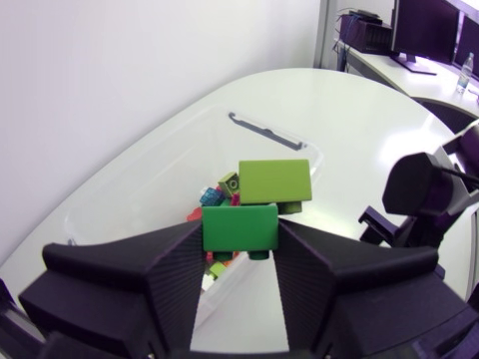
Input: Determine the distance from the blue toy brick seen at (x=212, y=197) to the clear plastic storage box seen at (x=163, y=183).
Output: about 9.8 centimeters
